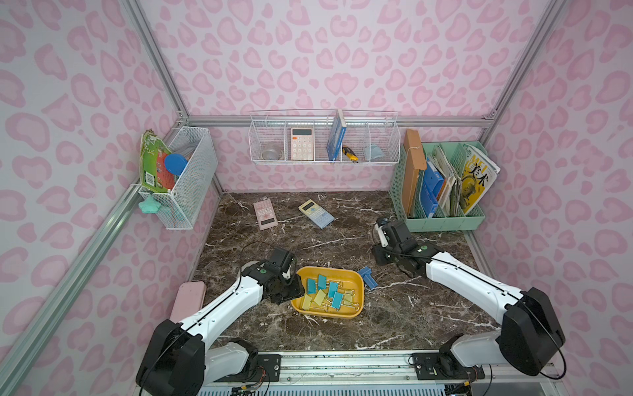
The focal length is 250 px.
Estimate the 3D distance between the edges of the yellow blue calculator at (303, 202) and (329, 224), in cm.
17.2
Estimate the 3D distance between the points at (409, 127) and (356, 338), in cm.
82.7
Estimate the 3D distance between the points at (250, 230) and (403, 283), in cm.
67.2
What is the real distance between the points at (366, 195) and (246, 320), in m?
0.749
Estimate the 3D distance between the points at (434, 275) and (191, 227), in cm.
74.3
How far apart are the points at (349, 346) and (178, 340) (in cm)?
52.6
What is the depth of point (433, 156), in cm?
103.8
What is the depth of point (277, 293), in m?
0.696
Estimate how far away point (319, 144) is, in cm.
104.5
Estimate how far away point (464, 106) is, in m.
0.948
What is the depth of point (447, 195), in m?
0.982
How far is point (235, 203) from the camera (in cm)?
118.8
